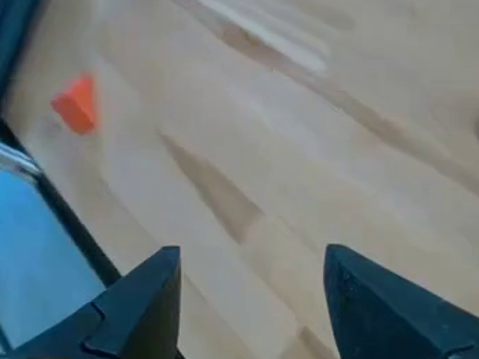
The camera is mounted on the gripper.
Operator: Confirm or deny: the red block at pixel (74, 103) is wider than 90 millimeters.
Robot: No.
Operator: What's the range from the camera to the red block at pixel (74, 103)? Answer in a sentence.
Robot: In this image, the depth of the red block at pixel (74, 103) is roughly 415 millimeters.
